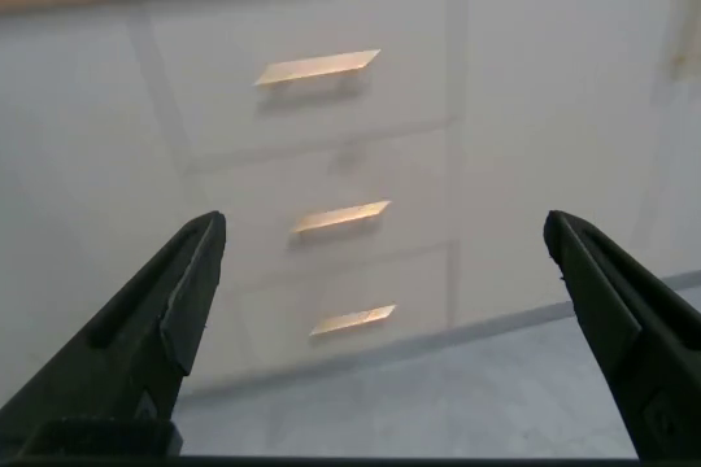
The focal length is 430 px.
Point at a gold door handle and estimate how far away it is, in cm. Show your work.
Position in the image: (316, 221)
Endpoints: (295, 225), (385, 207)
Span in pixels = √((385 - 295)² + (225 - 207)²) = 92 px
True span ≈ 15.1 cm
Distance from the camera = focal length × true span / span in pixels = 430 × 15.1 / 92 = 70.6 cm
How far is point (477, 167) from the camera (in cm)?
70.8
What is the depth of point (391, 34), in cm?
56.2
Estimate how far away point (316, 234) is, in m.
0.695
